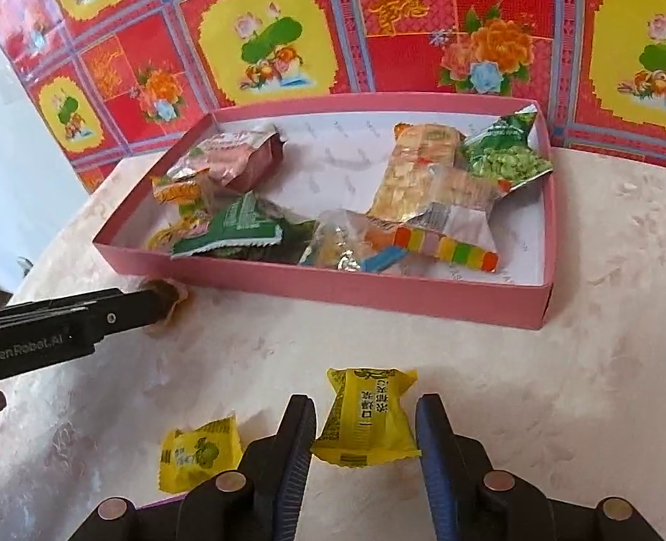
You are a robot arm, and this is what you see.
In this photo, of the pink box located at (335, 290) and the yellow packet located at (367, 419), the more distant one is the pink box.
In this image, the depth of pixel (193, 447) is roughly 145 millimeters.
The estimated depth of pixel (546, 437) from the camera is 130 millimeters.
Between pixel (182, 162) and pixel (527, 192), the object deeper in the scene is pixel (182, 162).
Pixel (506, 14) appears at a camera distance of 201 millimeters.
